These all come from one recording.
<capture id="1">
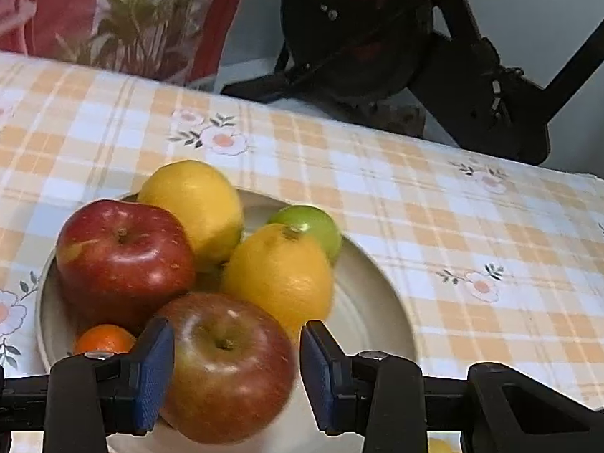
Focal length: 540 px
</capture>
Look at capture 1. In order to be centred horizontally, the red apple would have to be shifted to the right.
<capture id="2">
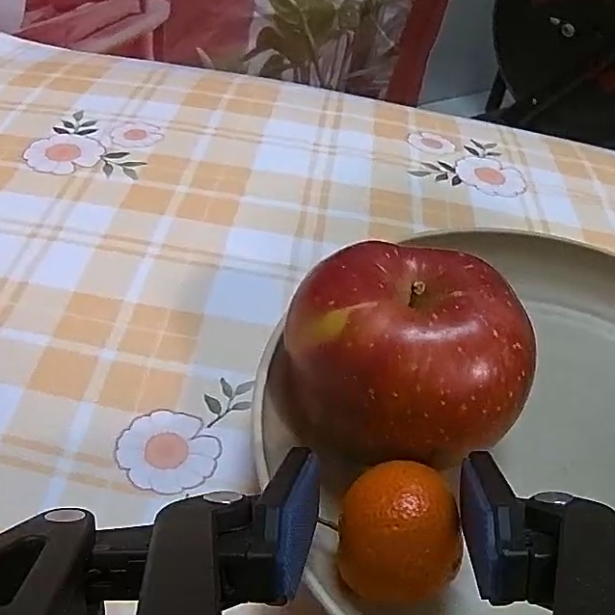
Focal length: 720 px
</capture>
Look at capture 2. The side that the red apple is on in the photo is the right.
